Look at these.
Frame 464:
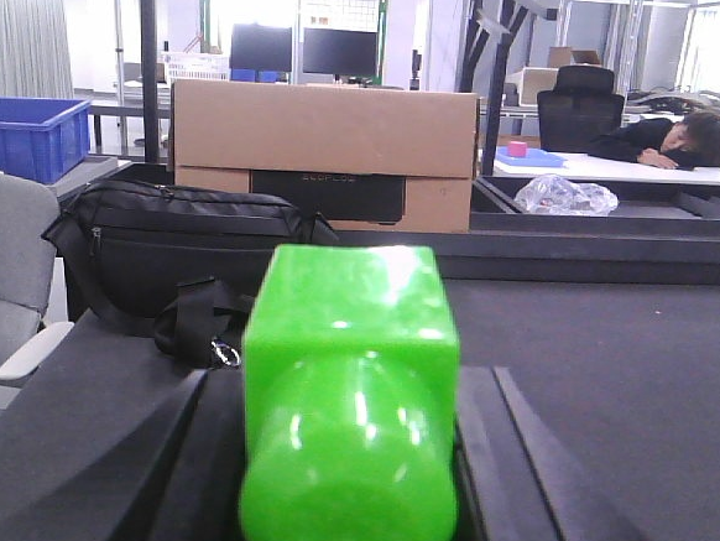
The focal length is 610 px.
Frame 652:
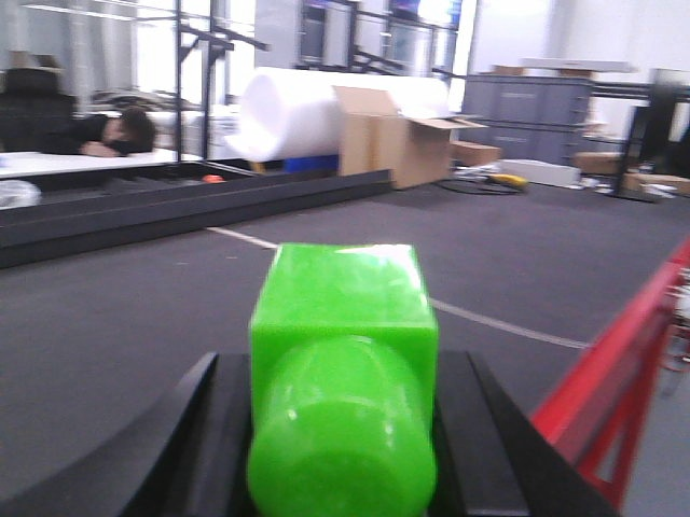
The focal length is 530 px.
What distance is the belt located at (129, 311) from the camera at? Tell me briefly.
Around 825 mm.
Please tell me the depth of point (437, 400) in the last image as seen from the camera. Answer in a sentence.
Point (437, 400) in the last image sits about 99 mm away.
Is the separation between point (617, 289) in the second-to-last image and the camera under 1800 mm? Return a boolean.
true
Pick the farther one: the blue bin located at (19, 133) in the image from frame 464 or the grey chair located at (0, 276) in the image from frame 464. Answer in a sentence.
It would be the blue bin.
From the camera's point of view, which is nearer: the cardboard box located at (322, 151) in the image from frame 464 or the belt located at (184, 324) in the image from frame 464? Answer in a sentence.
The belt is closer.
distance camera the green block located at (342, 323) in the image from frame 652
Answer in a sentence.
Its depth is about 94 mm.
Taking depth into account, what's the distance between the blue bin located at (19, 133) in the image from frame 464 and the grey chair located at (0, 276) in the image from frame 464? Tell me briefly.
Roughly 401 mm in a straight line.
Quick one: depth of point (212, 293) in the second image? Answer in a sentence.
It's roughly 905 mm from the lens.
